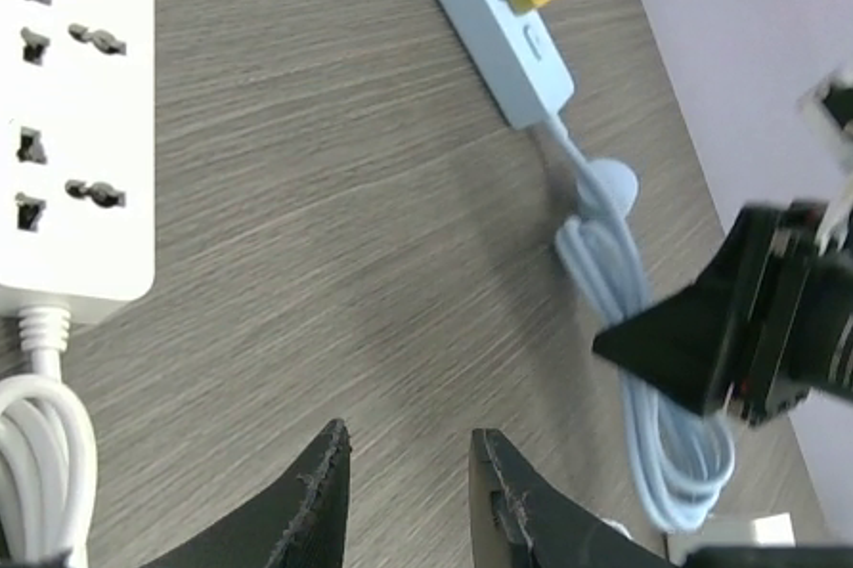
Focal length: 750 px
Using a camera frame where z increases straight out from the lens, is the z value of the light blue socket strip at 477,0 smaller than that of the white power strip at 48,73?
Options: yes | no
Answer: no
Which side of the white power strip at 48,73, right or left as the camera sees it, would you poke so that it slides farther from the light blue socket strip at 477,0?
Options: right | left
Answer: right
In the camera's view, shifting the gripper which way, right or left, would widen the sideways gap to the white power strip at 48,73?
Options: right | left
Answer: right
Advising a photographer using on-camera flash on two matching objects: which risks being overexposed, the white power strip at 48,73 or the light blue socket strip at 477,0?
Options: the light blue socket strip | the white power strip
Answer: the white power strip
